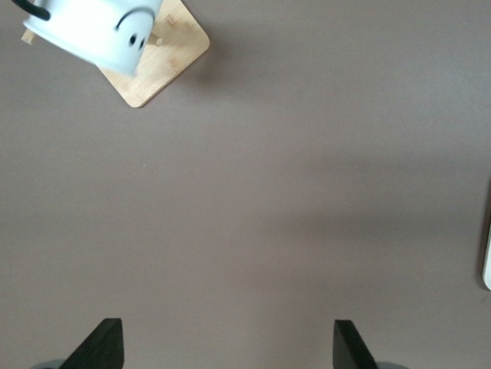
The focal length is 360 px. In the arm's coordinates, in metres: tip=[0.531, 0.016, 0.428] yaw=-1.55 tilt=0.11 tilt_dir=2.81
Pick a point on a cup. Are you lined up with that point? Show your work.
Cup: at (103, 23)
Going straight down, the gripper lands at: (254, 192)
Gap right in the image ≈ -0.097 m
Gap up in the image ≈ 0.173 m
Image right, in the arm's axes = (cos(yaw), sin(yaw)) = (cos(-1.55), sin(-1.55)) = (0.021, -1.000)
Image up, in the arm's axes = (-sin(yaw), cos(yaw)) = (1.000, 0.021)
Move = gap right · image right + gap up · image up = -0.097 · (0.021, -1.000) + 0.173 · (1.000, 0.021) = (0.171, 0.101) m
New position = tip + move = (0.531, 0.016) + (0.171, 0.101) = (0.702, 0.117) m
Distance to move = √(0.171² + 0.101²) = 0.199 m
Lined up (within 0.02 m)? 0.199 ≥ 0.02, so no
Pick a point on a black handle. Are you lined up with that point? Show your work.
Black handle: at (17, 0)
Going straight down, the gripper lands at: (254, 192)
Gap right in the image ≈ -0.144 m
Gap up in the image ≈ 0.182 m
Image right, in the arm's axes = (cos(yaw), sin(yaw)) = (cos(-1.55), sin(-1.55)) = (0.021, -1.000)
Image up, in the arm's axes = (-sin(yaw), cos(yaw)) = (1.000, 0.021)
Move = gap right · image right + gap up · image up = -0.144 · (0.021, -1.000) + 0.182 · (1.000, 0.021) = (0.179, 0.148) m
New position = tip + move = (0.531, 0.016) + (0.179, 0.148) = (0.710, 0.164) m
Distance to move = √(0.179² + 0.148²) = 0.232 m
Lined up (within 0.02 m)? 0.232 ≥ 0.02, so no
